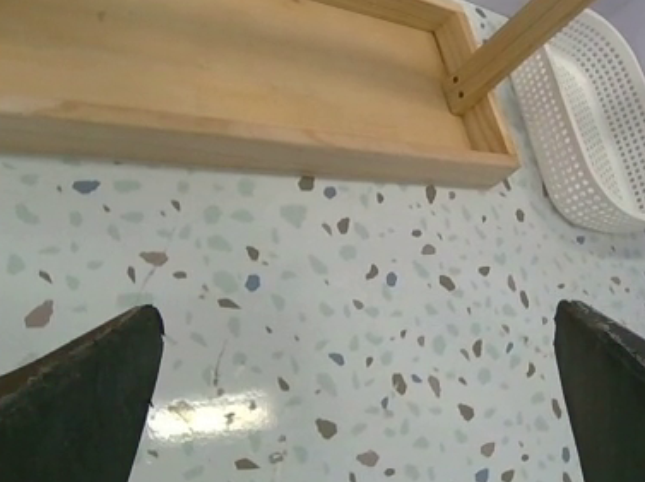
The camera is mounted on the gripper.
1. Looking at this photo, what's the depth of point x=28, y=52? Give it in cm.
52.3 centimetres.
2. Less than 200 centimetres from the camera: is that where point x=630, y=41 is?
Yes.
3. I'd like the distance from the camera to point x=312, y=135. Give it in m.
0.578 metres.
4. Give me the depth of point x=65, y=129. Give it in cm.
47.6 centimetres.
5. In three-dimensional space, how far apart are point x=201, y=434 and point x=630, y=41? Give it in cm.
87.5 centimetres.
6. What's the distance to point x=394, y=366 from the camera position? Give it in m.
0.592 metres.
